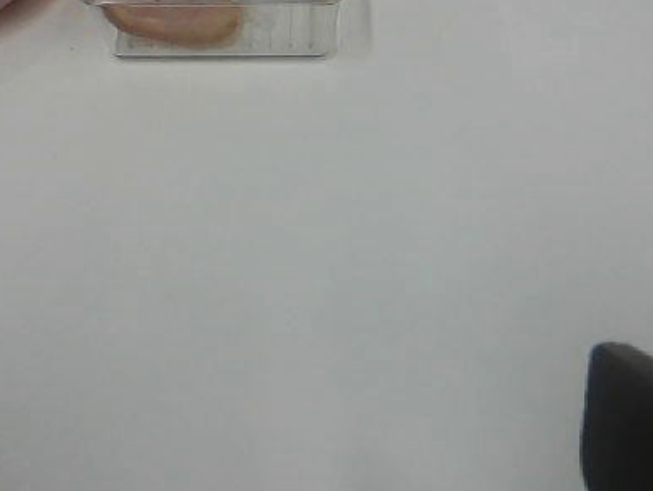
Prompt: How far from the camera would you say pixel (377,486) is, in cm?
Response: 31.9 centimetres.

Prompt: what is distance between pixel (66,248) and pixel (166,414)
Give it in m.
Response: 0.091 metres.

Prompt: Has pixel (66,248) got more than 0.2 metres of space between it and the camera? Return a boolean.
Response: True

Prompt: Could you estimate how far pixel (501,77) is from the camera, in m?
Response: 0.422 metres.

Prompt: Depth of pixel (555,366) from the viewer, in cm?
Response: 34.4 centimetres.

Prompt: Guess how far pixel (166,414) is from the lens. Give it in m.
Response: 0.330 metres.

